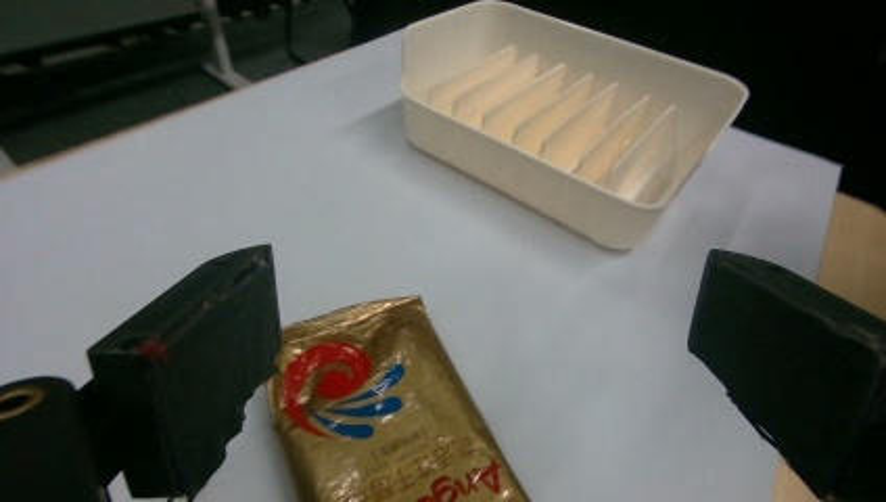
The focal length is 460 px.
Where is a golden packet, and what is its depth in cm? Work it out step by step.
Position in the image: (389, 440)
Edges: (286, 450), (467, 393)
Size in the image = √((467 - 286)² + (450 - 393)²) = 190 px
Physical size ≈ 8.5 cm
Distance = focal length · physical size / size in the image = 460 · 8.5 / 190 = 20.6 cm
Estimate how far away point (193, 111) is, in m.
0.410
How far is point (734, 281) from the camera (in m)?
0.079
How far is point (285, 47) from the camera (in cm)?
201.9
